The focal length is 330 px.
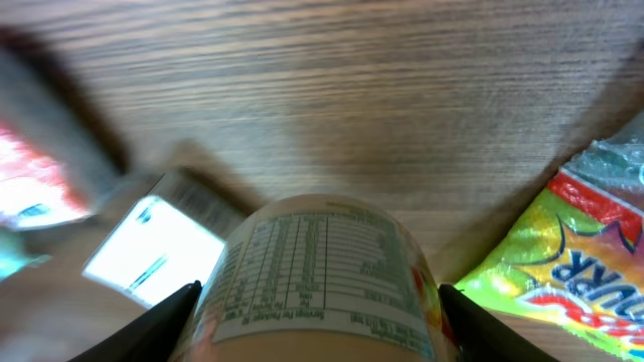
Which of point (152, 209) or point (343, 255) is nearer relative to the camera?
point (343, 255)

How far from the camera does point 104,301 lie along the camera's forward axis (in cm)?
23.9

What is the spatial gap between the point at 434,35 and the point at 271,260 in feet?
0.26

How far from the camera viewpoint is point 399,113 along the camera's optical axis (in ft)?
0.37

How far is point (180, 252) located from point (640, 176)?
170mm

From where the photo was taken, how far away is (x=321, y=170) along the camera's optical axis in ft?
0.44

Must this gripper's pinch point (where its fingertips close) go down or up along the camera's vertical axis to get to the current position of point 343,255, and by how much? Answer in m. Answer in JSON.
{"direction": "up", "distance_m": 0.019}

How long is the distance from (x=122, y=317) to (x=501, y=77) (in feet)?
0.96

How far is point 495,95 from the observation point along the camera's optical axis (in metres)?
0.10

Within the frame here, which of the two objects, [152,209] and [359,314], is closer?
[359,314]

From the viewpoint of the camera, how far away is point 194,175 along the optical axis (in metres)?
0.15

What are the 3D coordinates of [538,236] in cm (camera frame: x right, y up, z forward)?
(8.4, -2.2, 12.4)

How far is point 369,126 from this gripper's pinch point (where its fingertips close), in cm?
6.2

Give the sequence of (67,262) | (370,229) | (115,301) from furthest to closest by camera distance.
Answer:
(115,301), (67,262), (370,229)

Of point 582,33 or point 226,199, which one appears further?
point 226,199

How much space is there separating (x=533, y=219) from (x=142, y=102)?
0.516 feet

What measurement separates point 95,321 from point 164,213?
20.6cm

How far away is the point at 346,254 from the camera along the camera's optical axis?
2.72 inches

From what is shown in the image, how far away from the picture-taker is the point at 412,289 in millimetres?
69

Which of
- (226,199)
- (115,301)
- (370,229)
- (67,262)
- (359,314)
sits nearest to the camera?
(359,314)

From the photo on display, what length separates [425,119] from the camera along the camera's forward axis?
0.374ft

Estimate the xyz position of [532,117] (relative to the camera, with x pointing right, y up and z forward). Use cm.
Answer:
(7.1, 2.1, 10.8)

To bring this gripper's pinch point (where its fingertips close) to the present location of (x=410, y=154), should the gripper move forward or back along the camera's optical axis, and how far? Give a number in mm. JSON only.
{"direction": "forward", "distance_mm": 29}

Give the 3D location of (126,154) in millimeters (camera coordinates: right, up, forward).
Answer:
(-85, 11, 144)

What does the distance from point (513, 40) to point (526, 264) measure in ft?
0.28

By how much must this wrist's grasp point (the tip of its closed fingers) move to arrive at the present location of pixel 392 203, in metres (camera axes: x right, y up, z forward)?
(0.032, 0.025, 0.045)

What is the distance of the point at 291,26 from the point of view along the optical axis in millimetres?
101
